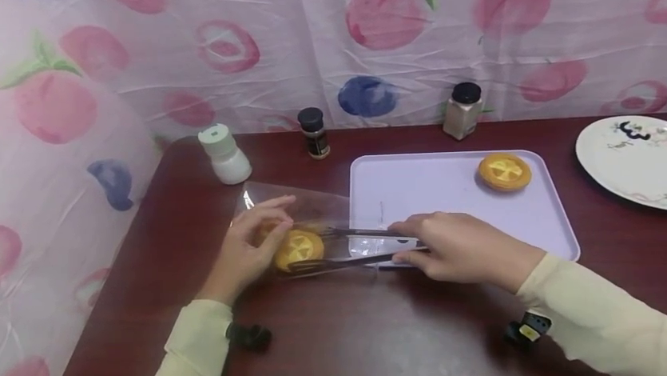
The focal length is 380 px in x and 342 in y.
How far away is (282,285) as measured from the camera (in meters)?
0.528

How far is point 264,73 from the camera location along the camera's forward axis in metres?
0.595

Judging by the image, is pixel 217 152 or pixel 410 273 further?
pixel 217 152

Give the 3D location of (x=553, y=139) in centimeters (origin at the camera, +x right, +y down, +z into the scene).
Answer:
(36.8, -9.0, 63.7)

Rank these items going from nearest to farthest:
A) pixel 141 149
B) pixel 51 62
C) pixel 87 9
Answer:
pixel 51 62
pixel 87 9
pixel 141 149

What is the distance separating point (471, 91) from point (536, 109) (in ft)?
0.471

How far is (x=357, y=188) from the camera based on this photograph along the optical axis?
0.614m

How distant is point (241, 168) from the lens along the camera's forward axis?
628 millimetres

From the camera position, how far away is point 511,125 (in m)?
0.672

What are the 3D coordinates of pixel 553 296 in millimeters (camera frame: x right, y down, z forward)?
(188, 102, 333)

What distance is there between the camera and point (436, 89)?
618 millimetres

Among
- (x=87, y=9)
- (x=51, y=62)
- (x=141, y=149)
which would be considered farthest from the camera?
(x=141, y=149)

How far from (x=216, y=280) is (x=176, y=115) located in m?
0.379

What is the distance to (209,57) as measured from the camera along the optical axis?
56.9cm

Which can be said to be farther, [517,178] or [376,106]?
[376,106]

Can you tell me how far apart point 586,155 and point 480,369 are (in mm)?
386

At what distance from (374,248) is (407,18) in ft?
1.154

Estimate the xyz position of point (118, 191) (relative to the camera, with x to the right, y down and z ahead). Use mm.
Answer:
(-343, 6, 607)

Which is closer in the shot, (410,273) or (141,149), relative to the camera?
(410,273)

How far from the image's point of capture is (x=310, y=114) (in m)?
0.586

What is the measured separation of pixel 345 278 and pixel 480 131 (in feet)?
1.243

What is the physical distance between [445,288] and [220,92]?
0.484m

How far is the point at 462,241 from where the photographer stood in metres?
0.388
